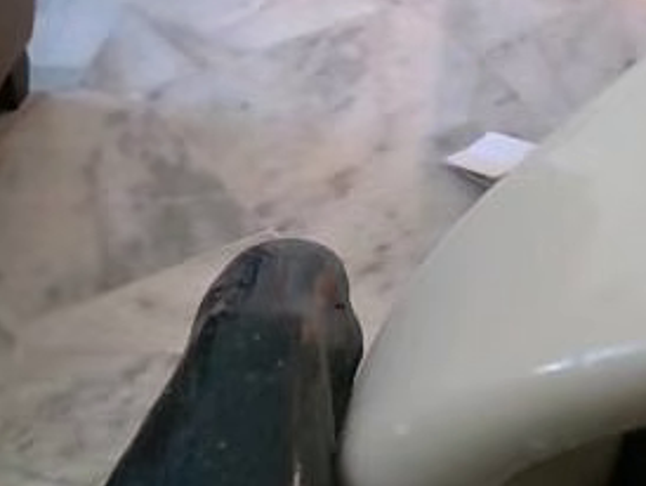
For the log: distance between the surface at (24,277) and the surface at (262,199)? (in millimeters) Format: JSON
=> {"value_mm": 294}
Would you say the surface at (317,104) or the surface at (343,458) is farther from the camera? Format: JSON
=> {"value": "surface at (317,104)"}
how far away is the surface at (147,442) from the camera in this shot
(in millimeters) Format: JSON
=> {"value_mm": 66}
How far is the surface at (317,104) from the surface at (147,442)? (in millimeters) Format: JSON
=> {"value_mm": 1272}
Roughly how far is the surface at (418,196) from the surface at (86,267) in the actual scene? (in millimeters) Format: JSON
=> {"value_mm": 405}
